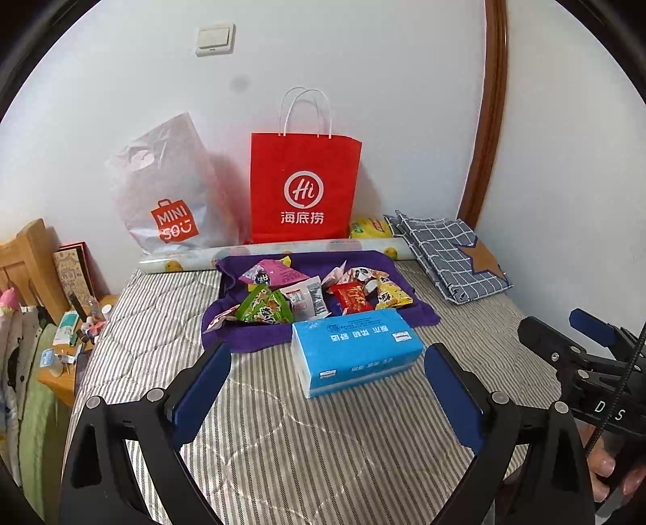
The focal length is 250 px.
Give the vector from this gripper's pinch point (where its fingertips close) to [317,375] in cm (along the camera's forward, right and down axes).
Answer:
(12.4, -1.1, 7.4)

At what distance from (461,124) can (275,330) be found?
77.2cm

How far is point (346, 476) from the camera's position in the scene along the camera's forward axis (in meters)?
0.20

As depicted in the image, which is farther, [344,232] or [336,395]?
[344,232]

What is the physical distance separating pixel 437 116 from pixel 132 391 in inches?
35.87

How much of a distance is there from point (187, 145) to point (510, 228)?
853 millimetres

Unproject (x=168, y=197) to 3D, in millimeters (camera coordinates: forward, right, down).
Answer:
(394, -310, -151)

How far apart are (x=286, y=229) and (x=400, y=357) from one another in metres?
0.38

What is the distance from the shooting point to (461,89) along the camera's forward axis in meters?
0.52

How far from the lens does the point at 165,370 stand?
27.6 cm

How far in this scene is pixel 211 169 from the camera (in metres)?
0.45

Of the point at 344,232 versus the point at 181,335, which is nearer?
the point at 181,335

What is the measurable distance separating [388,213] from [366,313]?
0.47m

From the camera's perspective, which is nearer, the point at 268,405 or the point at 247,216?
the point at 268,405

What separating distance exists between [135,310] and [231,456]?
324mm

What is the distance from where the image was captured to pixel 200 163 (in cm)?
39.9

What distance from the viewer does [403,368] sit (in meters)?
0.32

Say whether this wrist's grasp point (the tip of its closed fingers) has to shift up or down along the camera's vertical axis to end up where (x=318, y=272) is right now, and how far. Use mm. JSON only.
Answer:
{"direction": "up", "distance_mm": 39}

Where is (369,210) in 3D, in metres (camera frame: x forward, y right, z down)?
(0.702, 0.120, -0.187)

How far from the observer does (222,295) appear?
389mm

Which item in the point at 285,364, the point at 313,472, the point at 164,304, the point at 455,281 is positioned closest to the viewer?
the point at 313,472

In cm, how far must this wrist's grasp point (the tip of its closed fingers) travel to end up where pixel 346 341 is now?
17.1

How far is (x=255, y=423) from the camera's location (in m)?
0.24

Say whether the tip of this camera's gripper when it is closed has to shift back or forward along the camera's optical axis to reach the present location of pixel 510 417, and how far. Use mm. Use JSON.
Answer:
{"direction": "back", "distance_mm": 79}

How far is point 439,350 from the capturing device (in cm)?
9.5

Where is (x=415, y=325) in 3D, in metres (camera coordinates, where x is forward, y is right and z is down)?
(0.409, 0.153, 0.089)

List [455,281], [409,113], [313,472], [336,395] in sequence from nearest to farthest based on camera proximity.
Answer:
[313,472], [336,395], [455,281], [409,113]
